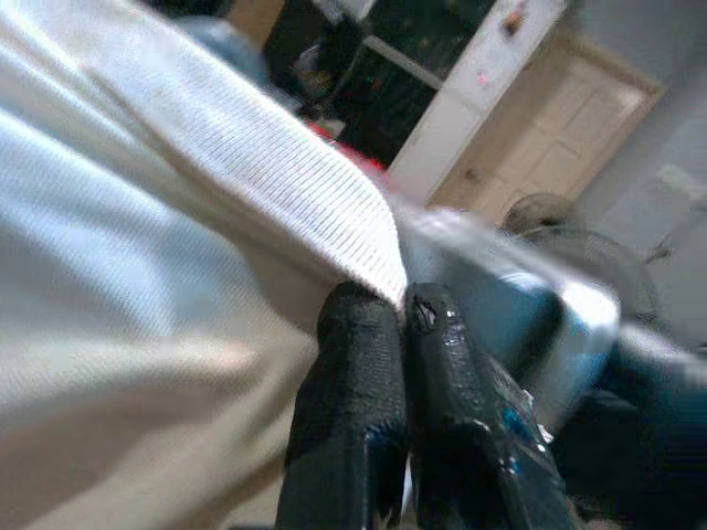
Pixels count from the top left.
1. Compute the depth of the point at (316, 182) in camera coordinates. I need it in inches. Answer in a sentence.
In camera coordinates, the point at (316, 182) has a depth of 3.4 in.
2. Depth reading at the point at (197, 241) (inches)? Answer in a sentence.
The camera depth at the point at (197, 241) is 3.6 in.
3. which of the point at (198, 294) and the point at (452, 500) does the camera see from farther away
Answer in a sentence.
Seen from the camera, of the point at (198, 294) and the point at (452, 500) the further one is the point at (198, 294).
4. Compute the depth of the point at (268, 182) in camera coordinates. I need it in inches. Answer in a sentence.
The camera depth at the point at (268, 182) is 3.3 in.
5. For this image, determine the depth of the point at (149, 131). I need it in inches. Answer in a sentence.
The point at (149, 131) sits 3.4 in from the camera.
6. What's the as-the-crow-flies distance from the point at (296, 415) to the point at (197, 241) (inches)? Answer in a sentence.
The direct distance between the point at (296, 415) and the point at (197, 241) works out to 1.8 in.
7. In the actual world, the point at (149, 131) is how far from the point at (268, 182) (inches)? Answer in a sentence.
Measured in 3D, the distance from the point at (149, 131) to the point at (268, 182) is 1.1 in.
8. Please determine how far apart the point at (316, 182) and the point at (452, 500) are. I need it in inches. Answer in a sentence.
The point at (316, 182) and the point at (452, 500) are 2.3 in apart.
